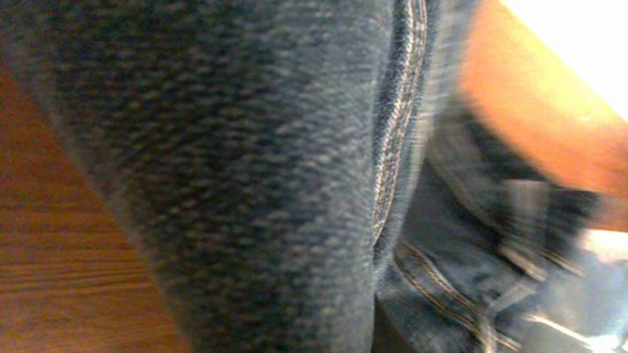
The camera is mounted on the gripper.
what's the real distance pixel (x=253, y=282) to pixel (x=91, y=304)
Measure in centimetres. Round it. 11
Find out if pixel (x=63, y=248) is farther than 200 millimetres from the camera No.
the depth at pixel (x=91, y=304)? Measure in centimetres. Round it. 14
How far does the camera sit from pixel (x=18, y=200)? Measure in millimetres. 120
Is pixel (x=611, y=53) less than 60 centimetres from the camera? Yes.
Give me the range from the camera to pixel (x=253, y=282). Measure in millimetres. 65
